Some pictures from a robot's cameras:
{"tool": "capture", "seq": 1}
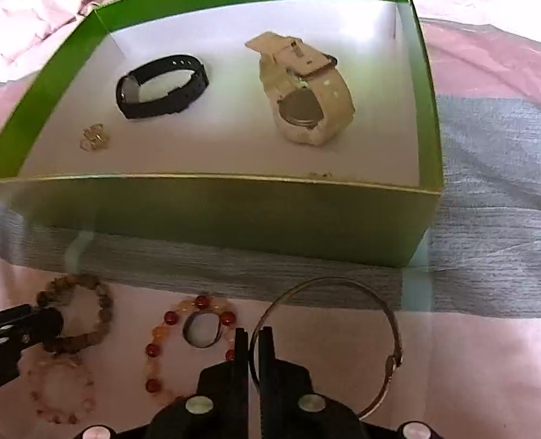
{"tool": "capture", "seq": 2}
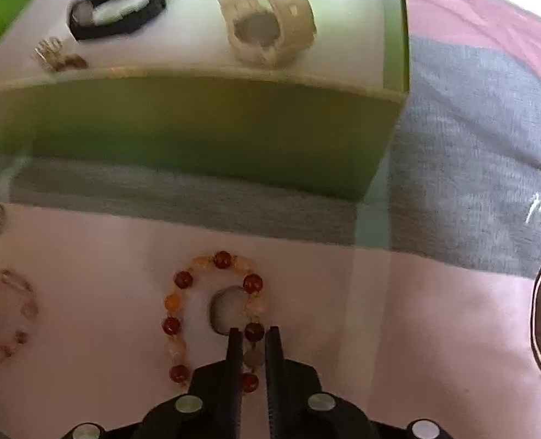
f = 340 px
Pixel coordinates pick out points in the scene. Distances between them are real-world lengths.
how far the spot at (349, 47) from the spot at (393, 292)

Approx. 0.14 metres

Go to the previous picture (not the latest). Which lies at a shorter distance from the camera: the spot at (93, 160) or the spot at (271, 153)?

The spot at (271, 153)

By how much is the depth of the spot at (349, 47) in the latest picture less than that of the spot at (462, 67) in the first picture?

0.03 metres

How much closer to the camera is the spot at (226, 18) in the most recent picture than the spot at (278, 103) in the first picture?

0.03 metres

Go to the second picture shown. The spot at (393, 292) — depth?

Approx. 0.13 metres

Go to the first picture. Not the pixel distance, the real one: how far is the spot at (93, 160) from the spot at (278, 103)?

Approx. 0.15 metres

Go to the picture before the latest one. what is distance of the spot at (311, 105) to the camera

Approx. 0.20 metres

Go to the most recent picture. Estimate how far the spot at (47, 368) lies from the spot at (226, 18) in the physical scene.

Approx. 0.22 metres

